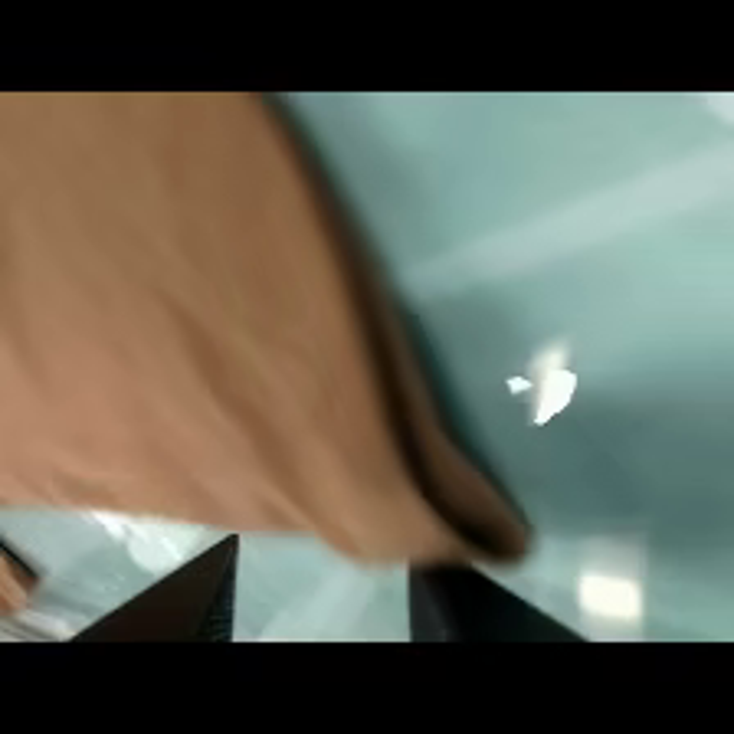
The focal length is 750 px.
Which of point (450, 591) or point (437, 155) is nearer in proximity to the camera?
point (437, 155)

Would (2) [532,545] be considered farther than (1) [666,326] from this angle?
Yes

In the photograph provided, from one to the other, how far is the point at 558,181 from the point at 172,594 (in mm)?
104

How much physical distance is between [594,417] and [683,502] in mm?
23

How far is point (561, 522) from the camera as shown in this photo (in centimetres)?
14.4

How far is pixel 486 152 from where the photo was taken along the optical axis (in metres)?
0.105

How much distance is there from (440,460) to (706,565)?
0.165ft

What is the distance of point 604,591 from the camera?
0.151 metres

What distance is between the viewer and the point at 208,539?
9.38 inches

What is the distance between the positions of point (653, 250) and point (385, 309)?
45 mm

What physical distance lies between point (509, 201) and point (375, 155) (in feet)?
0.070

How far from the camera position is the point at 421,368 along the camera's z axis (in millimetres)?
137

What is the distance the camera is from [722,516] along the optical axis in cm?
12.5

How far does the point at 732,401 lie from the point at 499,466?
1.73 inches

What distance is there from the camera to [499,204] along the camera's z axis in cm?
10.9

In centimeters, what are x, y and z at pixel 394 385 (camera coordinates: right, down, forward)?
(1.4, -0.4, 14.0)

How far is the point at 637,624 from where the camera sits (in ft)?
0.511

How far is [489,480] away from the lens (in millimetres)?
147

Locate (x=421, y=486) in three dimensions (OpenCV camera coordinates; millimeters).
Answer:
(20, 16, 149)

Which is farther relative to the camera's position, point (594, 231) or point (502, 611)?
point (502, 611)

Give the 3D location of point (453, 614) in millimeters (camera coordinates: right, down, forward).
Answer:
(27, 42, 152)
